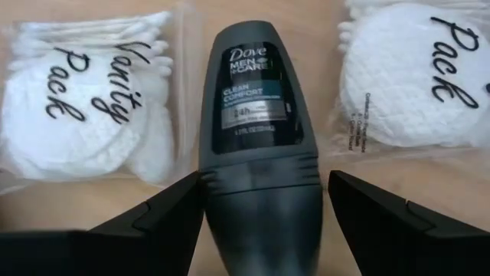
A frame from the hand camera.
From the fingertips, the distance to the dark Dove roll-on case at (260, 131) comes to 3 cm.
